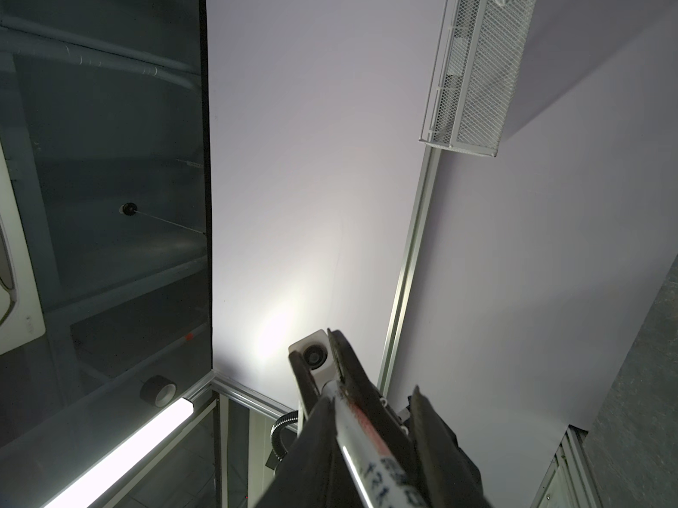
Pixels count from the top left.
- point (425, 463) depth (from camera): 0.063 meters.
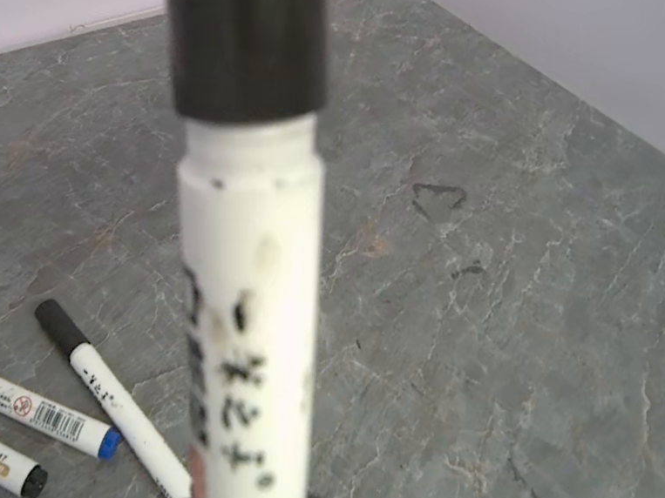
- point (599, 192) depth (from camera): 0.508 meters.
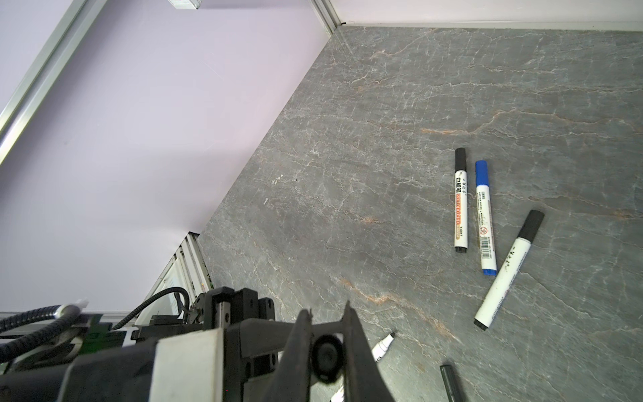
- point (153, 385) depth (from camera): 0.077 meters.
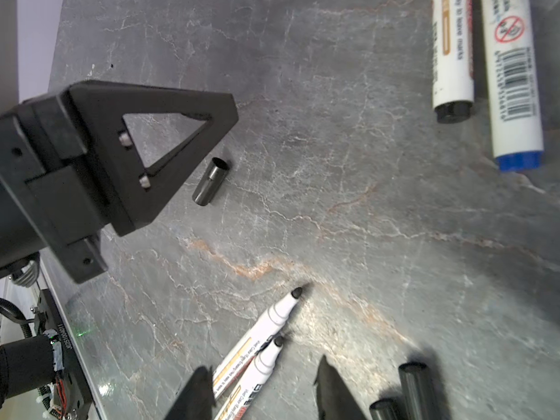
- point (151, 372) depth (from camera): 0.280 meters.
